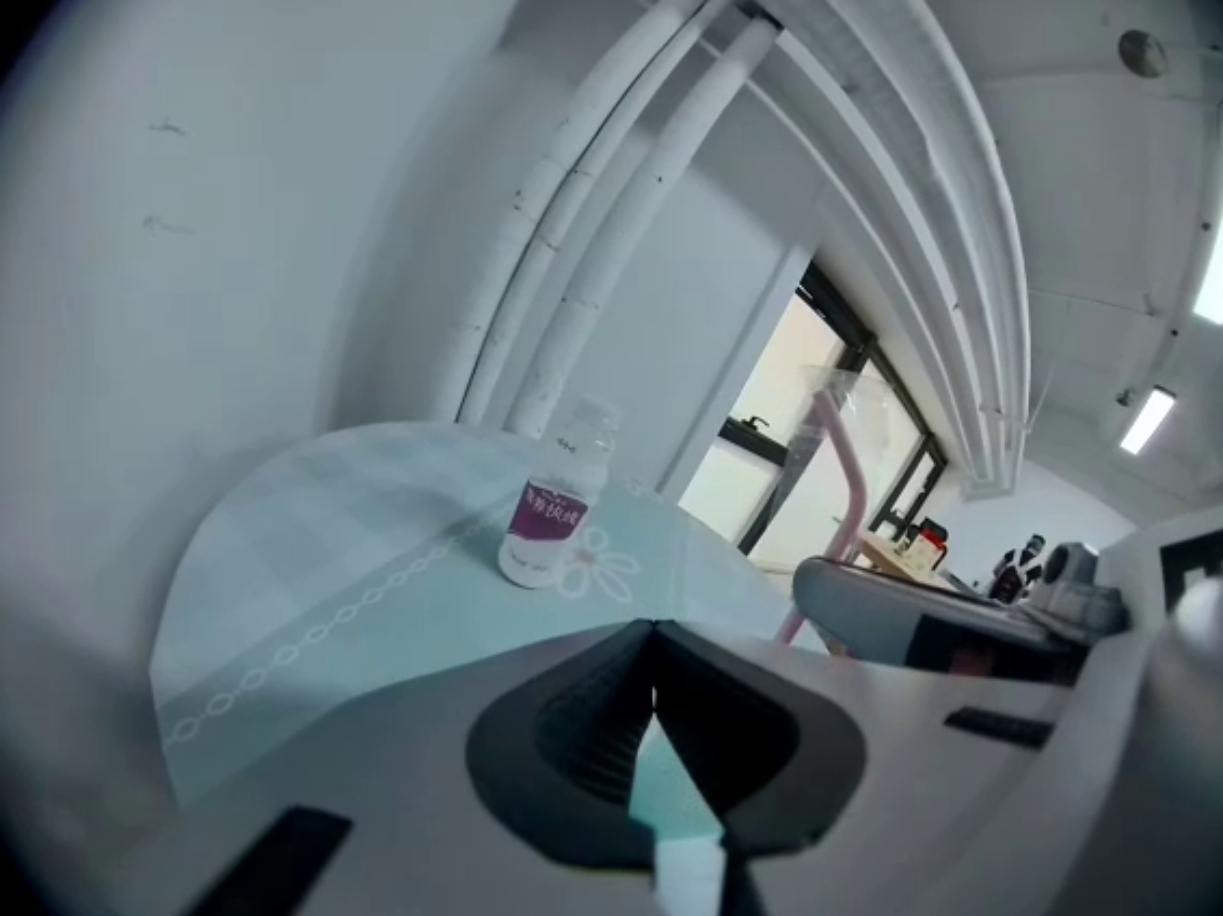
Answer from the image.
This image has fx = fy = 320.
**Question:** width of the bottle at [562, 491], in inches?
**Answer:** 2.3 inches.

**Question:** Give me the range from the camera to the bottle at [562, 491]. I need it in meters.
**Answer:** 0.269 meters.

